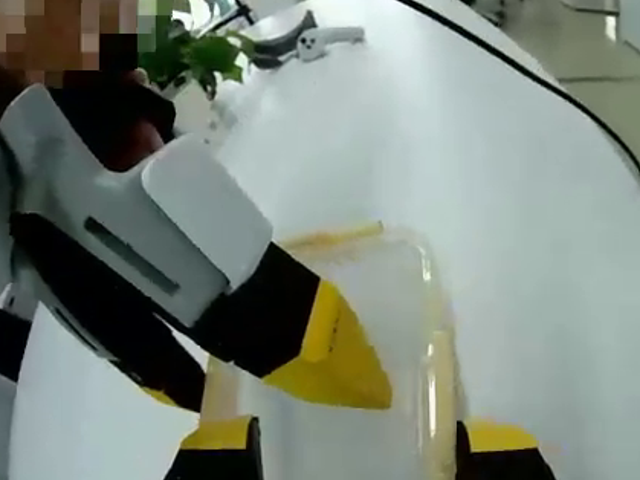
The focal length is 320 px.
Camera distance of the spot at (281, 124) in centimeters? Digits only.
43.6

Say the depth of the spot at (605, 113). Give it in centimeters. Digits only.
109.3

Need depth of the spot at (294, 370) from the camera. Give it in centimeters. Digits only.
7.0

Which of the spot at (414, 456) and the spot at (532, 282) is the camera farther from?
spot at (532, 282)

